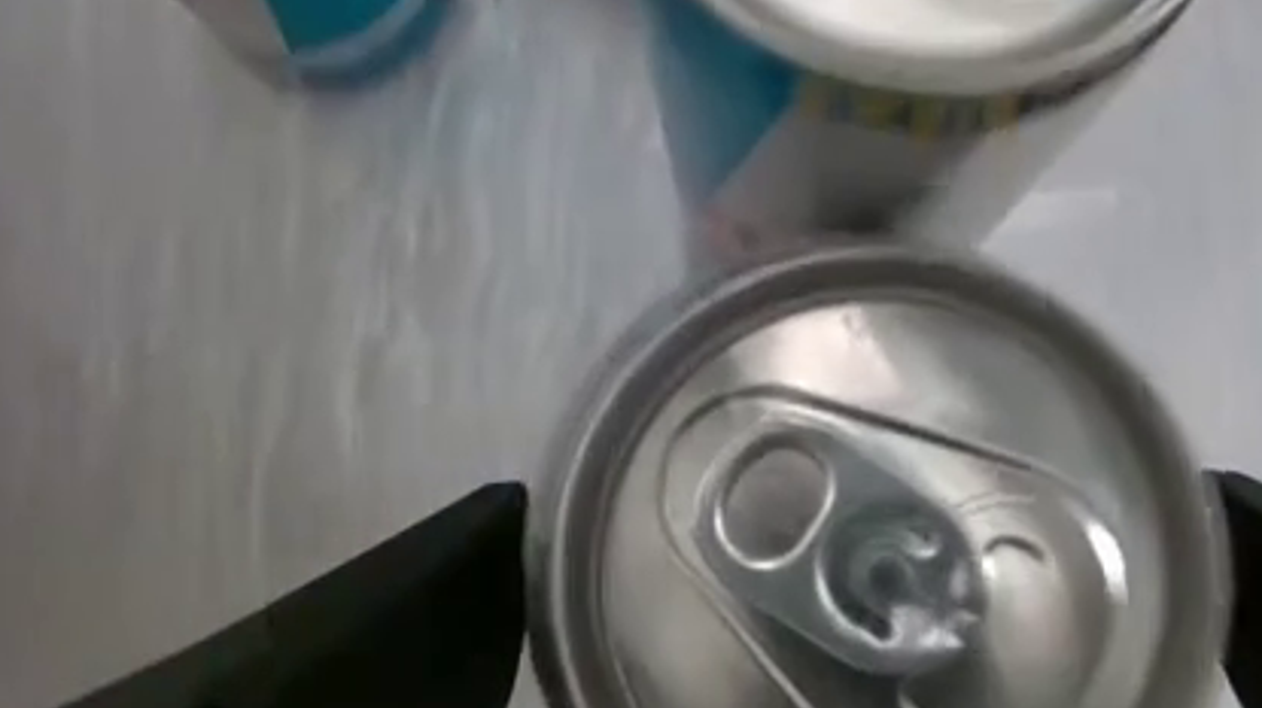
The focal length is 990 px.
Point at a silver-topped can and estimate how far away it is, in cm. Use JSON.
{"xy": [880, 560], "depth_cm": 8.6}
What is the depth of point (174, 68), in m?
0.216
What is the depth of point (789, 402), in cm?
8.9
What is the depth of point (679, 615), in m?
0.086
